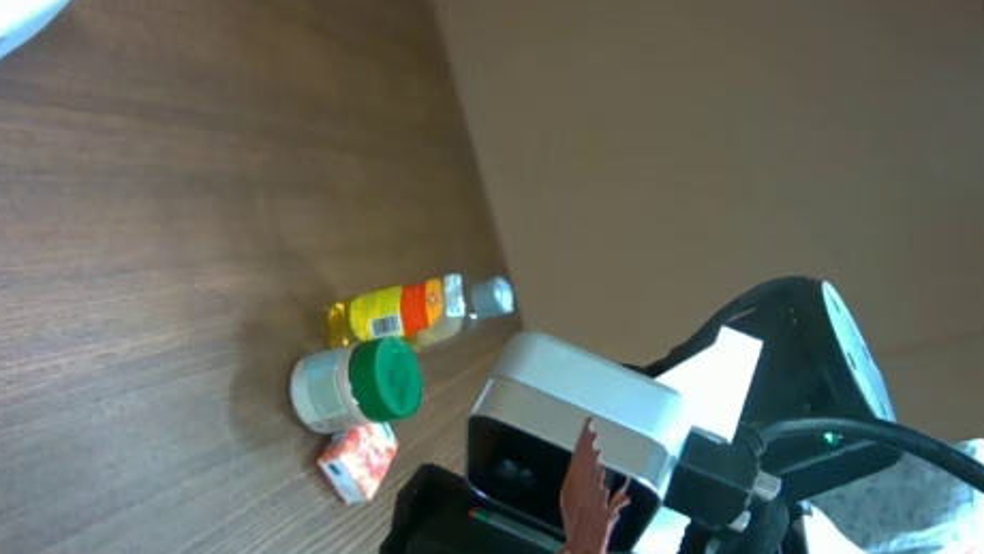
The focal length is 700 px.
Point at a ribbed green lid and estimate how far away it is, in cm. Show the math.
Pixel: (383, 366)
Endpoints: (385, 341), (385, 420)
Size in pixels = 420 - 341 = 79 px
Real size: about 6.1 cm
Depth = focal length * real size / size in pixels = 700 * 6.1 / 79 = 54.1 cm
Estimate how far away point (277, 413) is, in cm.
52.3
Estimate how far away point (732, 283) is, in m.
0.933
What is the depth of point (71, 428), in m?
0.374
